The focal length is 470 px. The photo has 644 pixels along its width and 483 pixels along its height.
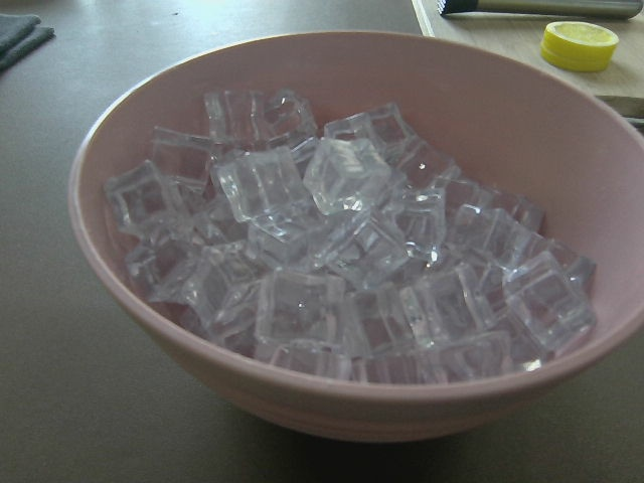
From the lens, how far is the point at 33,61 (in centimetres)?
43.4

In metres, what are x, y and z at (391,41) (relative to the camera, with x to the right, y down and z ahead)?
(0.036, -0.104, 0.240)

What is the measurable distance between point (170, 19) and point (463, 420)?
53.2cm

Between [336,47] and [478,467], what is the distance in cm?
20.5

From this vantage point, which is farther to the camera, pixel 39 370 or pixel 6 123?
pixel 6 123

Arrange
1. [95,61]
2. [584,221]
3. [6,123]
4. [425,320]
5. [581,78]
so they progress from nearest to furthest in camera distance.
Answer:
[425,320] → [584,221] → [6,123] → [581,78] → [95,61]

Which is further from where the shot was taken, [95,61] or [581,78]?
[95,61]

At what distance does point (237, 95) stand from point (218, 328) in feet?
0.409

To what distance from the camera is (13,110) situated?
370mm

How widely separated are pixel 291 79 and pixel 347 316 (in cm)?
14.4

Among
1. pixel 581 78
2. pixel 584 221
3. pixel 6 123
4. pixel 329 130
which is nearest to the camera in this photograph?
pixel 584 221

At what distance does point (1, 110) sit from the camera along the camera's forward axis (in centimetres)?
37.0

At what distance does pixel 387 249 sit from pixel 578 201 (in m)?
0.090

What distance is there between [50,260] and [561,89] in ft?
0.889

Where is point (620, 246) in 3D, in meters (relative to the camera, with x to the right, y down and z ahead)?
(0.108, 0.001, 0.169)

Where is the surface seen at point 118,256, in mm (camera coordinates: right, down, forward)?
(-69, 4, 158)

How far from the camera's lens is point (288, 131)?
237 mm

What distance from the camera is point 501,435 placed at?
0.628 feet

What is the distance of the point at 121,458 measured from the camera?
7.18 inches

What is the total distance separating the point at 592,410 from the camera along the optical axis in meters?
0.200

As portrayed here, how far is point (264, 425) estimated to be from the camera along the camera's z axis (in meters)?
0.193

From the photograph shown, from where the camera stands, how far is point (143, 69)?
424 mm

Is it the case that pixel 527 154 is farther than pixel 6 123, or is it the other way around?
pixel 6 123
